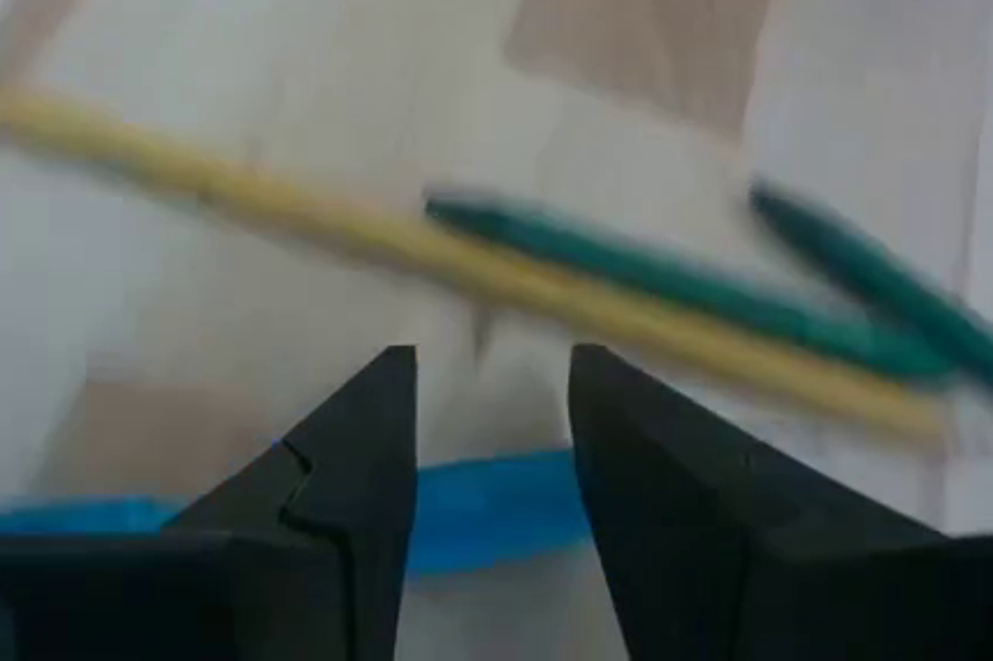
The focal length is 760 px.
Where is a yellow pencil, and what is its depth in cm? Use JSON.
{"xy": [402, 242], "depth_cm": 11.8}
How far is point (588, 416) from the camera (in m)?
0.096
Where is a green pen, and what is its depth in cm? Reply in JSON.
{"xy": [537, 233], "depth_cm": 11.9}
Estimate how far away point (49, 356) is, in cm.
11.4
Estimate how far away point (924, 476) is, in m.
0.116
